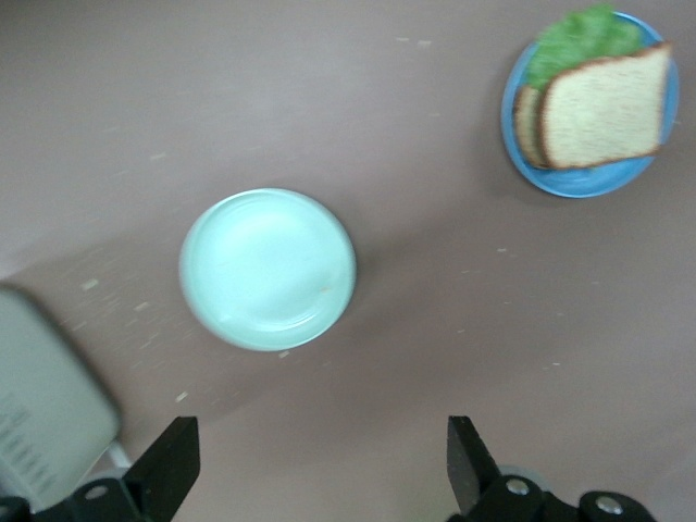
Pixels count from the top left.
More than 30cm wide: is that true of the slice @ (600, 109)? (Y/N)
Answer:
N
What distance separates the blue plate @ (598, 179) from the camera?
Answer:
That's 50.4cm.
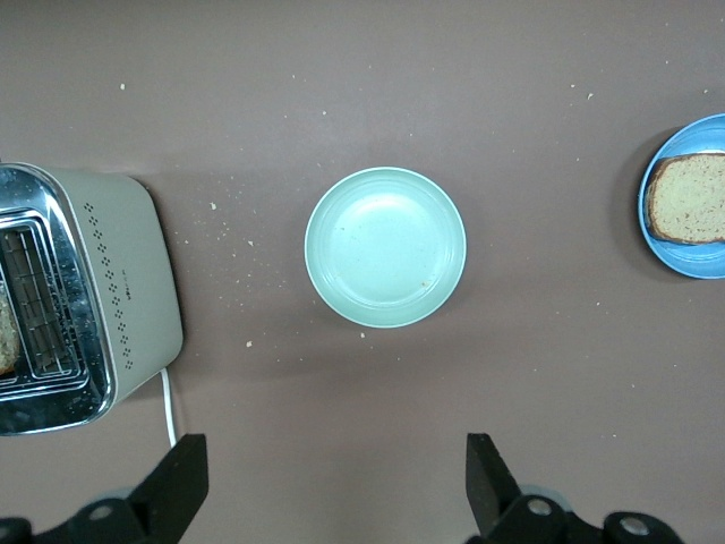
More than 50cm wide: is that true of the pale mint-green round plate @ (386, 235)? (Y/N)
Answer:
N
What distance separates the blue plate @ (698, 261) from the camera?
Answer:
That's 55.1cm.
